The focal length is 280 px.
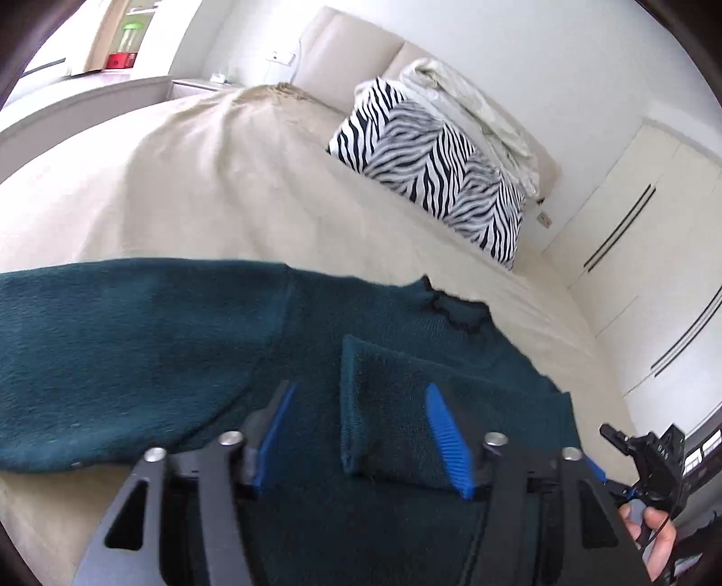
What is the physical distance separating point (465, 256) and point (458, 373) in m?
0.343

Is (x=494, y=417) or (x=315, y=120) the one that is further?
(x=315, y=120)

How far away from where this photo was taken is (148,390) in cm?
10.1

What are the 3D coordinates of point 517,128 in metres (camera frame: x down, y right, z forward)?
(-1.180, 1.016, 1.289)

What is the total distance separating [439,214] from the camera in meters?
0.626

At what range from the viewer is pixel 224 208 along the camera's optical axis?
23.6 cm

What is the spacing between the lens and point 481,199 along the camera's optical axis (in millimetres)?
629

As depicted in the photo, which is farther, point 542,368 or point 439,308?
point 542,368

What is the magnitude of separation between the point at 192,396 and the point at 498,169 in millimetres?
938

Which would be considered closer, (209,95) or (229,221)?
(229,221)

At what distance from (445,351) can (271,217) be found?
0.728 feet

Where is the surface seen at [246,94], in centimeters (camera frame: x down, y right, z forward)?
(-70.4, -37.6, 63.8)

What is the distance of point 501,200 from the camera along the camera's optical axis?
0.651 metres

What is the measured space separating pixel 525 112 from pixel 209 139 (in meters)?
1.904

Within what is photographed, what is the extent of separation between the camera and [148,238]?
160 millimetres

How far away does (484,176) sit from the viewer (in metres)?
0.627

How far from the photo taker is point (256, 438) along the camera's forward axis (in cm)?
7.6

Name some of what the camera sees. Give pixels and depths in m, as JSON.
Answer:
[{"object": "cream bed", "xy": [203, 189], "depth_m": 0.235}, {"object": "dark green sweater", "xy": [136, 352], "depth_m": 0.106}]
